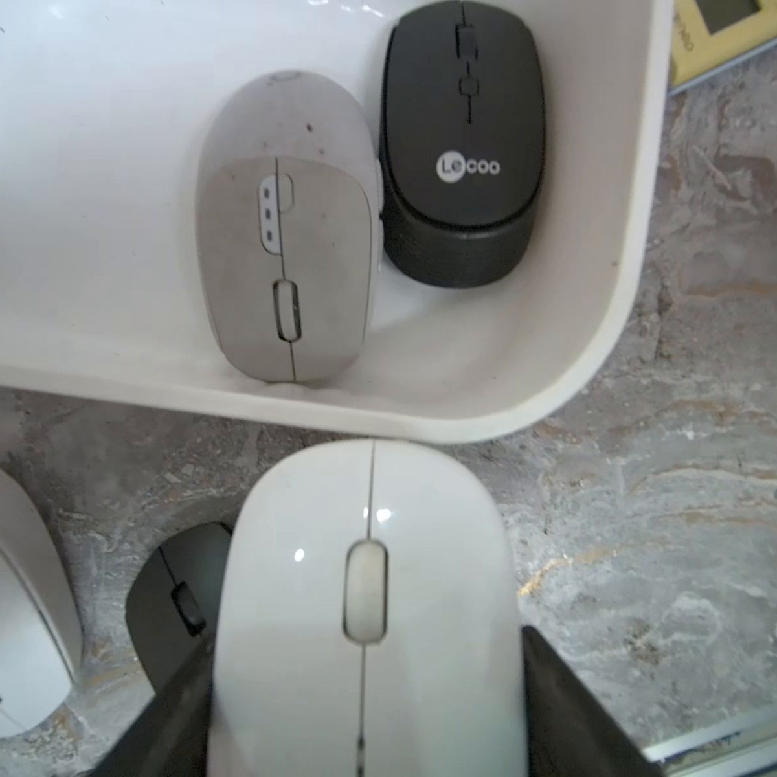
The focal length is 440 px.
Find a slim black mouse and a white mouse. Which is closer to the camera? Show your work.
Slim black mouse: pixel (463, 79), depth ~ 14.3 cm
White mouse: pixel (368, 640), depth ~ 7.0 cm
Compare the depths: 7.0 < 14.3
Answer: white mouse
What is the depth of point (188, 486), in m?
0.171
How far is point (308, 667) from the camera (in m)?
0.069
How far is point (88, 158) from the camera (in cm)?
16.8
